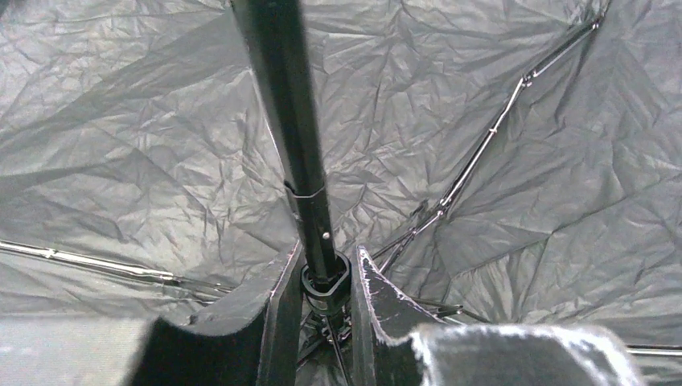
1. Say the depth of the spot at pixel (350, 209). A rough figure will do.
260mm
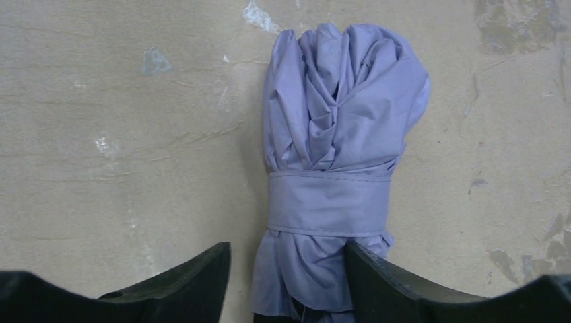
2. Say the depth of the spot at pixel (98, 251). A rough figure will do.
167mm
